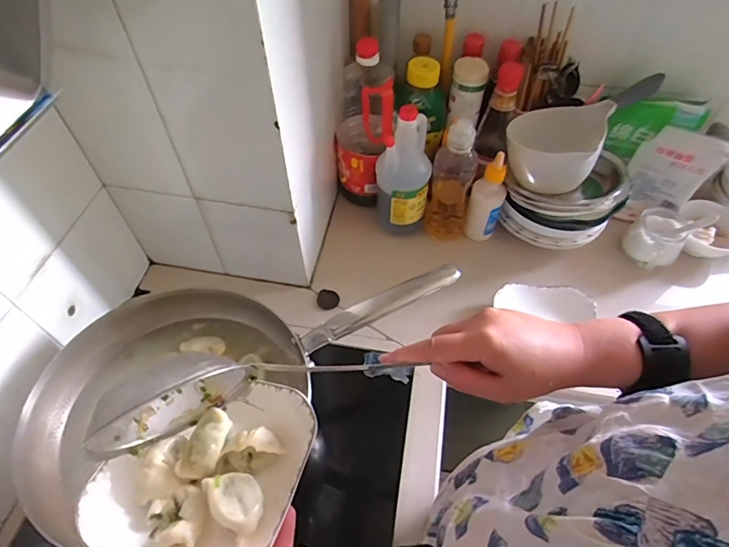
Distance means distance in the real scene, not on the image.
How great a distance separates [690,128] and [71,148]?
964 mm

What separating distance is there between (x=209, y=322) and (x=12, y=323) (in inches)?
8.43

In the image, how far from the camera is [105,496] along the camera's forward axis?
0.386 m

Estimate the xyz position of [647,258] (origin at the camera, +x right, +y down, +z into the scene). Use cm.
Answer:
(50.0, -2.6, 79.0)

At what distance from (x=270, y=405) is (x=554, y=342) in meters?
0.262

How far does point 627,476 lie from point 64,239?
67.2 centimetres

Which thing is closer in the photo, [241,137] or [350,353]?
[241,137]

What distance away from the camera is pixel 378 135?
0.788 meters

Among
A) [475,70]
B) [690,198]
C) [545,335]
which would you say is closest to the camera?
[545,335]

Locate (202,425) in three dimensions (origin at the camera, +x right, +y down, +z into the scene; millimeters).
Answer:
(-138, 131, 404)

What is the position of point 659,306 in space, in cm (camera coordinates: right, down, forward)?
(83.6, 9.3, 127.0)

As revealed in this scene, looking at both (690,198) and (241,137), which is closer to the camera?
(241,137)

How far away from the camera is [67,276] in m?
0.635

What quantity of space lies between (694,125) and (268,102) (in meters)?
0.732

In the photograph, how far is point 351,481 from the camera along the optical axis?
842 mm

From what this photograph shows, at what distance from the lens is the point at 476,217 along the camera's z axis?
0.812 metres

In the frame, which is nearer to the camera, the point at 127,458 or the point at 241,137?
the point at 127,458

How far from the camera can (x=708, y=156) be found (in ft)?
2.621

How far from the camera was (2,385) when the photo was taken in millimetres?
558

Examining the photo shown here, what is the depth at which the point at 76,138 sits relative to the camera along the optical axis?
0.613 m

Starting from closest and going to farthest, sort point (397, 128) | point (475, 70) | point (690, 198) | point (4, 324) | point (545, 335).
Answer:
1. point (545, 335)
2. point (4, 324)
3. point (397, 128)
4. point (475, 70)
5. point (690, 198)

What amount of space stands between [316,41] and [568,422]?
0.606 metres

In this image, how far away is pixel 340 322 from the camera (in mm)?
575
